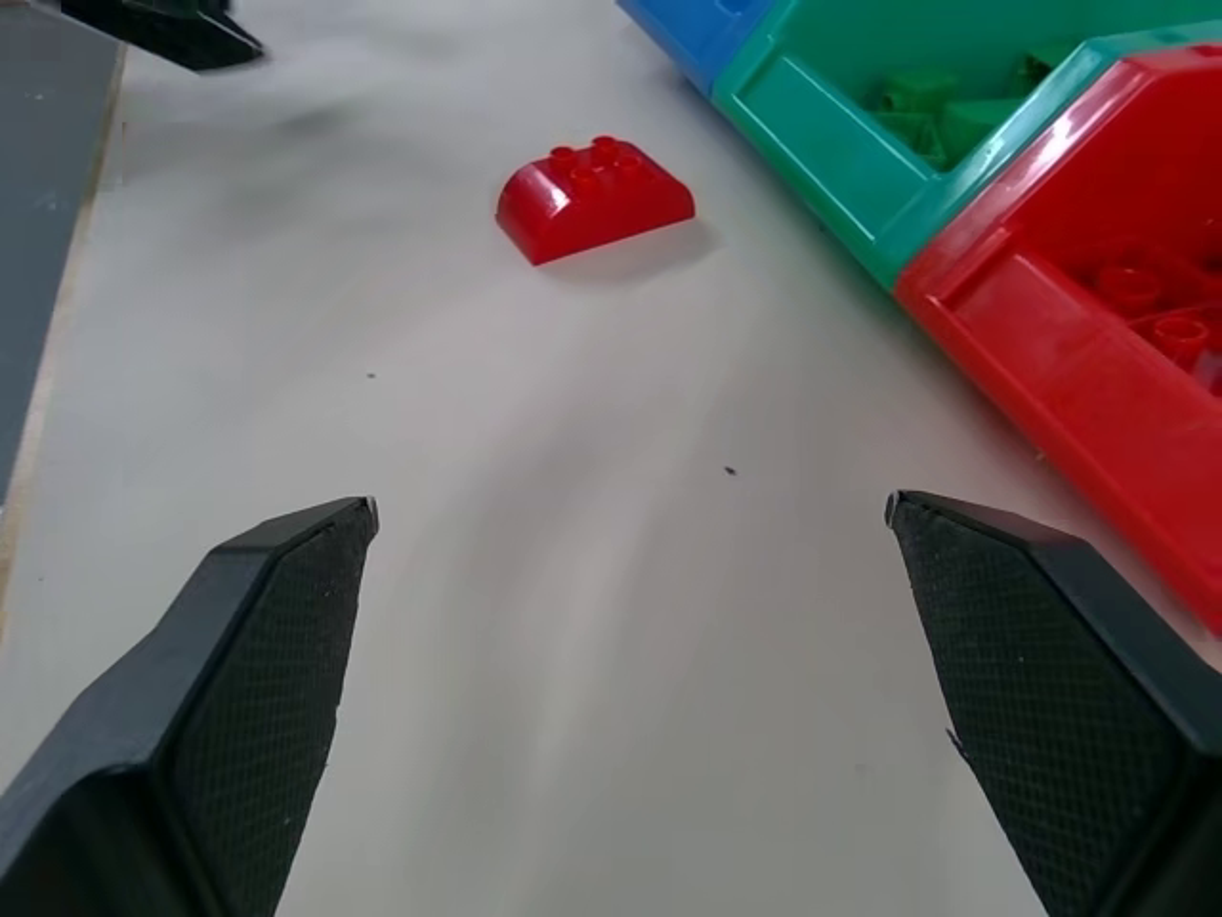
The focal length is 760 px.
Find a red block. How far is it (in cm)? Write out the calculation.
Pixel: (569, 201)
Opposite edges: (499, 220), (664, 171)
Apparent span = √((664 − 499)² + (220 − 171)²) = 172 px
True span ≈ 5.9 cm
Depth = focal length × true span / apparent span = 760 × 5.9 / 172 = 26.1 cm
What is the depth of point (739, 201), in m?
0.28
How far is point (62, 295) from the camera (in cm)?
23.9
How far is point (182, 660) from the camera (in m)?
0.06
